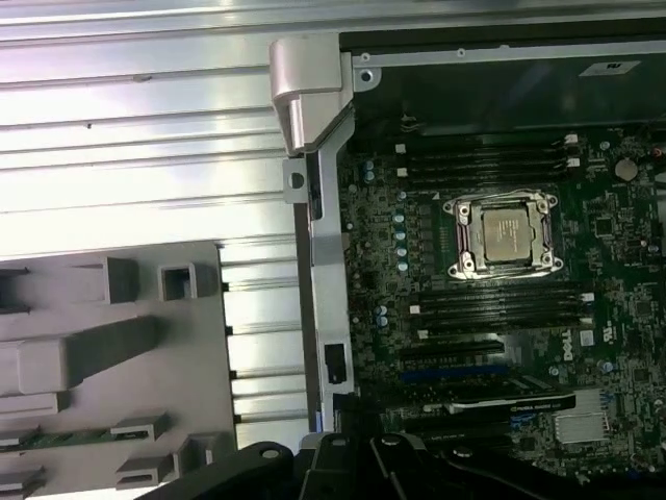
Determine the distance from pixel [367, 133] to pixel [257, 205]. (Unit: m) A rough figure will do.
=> 0.12 m
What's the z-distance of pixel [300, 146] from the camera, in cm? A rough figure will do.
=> 22 cm
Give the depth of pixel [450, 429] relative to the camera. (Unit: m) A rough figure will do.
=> 0.35 m
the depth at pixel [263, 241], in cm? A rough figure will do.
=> 37 cm
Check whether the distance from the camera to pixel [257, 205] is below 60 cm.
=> yes
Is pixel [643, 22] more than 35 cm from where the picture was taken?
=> no
